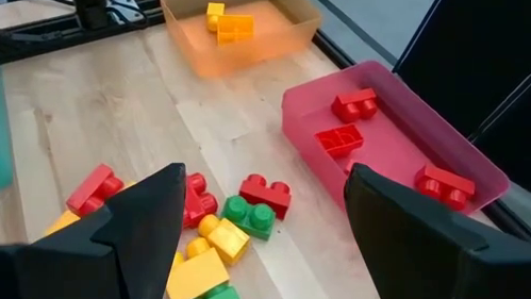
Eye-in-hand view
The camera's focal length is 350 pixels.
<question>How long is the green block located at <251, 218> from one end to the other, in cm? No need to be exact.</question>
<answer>6 cm</answer>
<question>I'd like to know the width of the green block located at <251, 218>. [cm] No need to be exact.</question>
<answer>3 cm</answer>
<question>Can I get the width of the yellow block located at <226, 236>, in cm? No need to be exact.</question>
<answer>3 cm</answer>
